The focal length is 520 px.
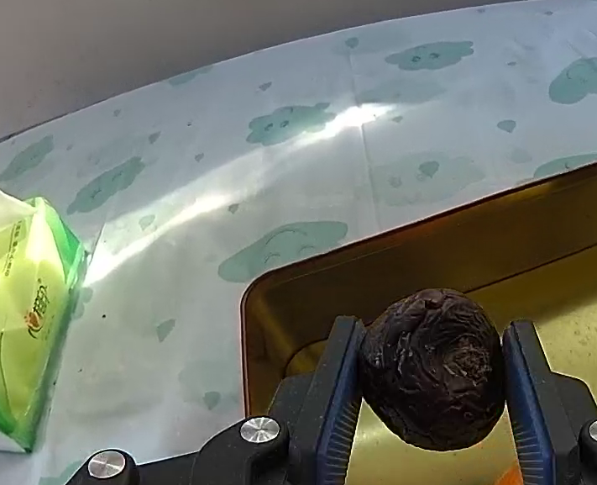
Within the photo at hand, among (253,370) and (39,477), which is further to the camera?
(39,477)

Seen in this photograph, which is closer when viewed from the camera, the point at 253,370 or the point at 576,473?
the point at 576,473

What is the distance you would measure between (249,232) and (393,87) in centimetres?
15.4

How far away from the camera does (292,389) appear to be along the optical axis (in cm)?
10.2

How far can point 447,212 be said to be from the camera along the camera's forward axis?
18.0cm

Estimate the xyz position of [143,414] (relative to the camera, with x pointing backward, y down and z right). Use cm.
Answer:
(-21.9, 7.7, -7.4)

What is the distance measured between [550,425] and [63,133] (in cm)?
50.7

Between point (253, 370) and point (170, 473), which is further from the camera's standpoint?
point (253, 370)

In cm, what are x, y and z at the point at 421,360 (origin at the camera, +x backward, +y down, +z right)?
(-10.2, 2.4, 2.4)

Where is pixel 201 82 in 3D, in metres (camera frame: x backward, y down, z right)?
(-0.450, -0.140, -0.092)

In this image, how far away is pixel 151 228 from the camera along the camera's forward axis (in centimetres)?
31.7

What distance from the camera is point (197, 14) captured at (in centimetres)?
57.3

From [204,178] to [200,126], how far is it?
0.07 m

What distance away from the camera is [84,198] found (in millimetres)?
370

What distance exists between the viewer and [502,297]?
0.20m

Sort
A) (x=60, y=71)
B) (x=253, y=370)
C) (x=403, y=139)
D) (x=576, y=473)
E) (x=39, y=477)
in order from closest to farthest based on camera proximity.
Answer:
(x=576, y=473)
(x=253, y=370)
(x=39, y=477)
(x=403, y=139)
(x=60, y=71)

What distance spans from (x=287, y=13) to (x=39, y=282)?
17.02 inches

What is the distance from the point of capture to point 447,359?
103 mm

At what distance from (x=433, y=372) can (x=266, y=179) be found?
0.752 feet

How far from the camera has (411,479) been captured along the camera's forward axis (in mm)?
164

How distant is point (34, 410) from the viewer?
232mm

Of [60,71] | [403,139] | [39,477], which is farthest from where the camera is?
[60,71]

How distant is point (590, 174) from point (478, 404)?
0.12 meters
